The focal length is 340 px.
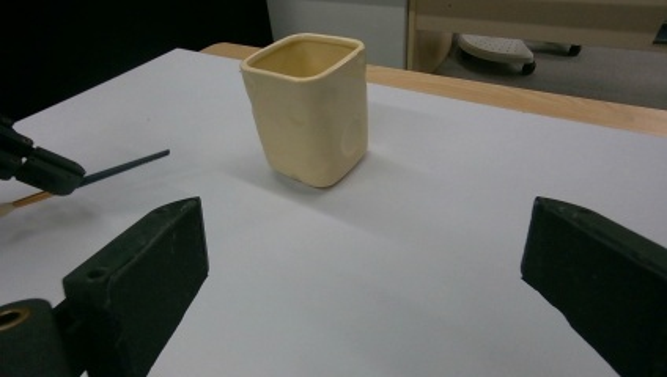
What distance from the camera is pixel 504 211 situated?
27.1cm

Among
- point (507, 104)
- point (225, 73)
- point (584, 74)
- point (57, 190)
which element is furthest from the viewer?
point (584, 74)

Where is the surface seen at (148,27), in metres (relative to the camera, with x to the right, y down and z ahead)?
(-0.579, -0.507, 1.068)

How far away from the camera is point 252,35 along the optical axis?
56.04 inches

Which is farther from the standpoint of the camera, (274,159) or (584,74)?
(584,74)

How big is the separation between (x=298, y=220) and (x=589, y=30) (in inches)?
53.09

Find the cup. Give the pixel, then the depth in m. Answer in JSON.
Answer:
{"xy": [310, 106], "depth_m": 0.247}

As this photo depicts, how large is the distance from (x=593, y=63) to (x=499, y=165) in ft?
6.298

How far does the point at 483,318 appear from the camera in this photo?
0.685 feet

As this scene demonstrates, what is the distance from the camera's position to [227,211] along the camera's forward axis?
0.303m

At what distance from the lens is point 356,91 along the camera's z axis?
0.907 ft

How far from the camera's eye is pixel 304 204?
29.9 cm

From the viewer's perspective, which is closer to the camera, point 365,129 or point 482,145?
point 365,129

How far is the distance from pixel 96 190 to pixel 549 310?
404 millimetres

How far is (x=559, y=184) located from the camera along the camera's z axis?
286 millimetres

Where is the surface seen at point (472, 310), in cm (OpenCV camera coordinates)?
(8.8, 7.7, 21.3)

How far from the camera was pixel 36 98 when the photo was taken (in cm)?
90.3

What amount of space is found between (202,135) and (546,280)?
1.277ft
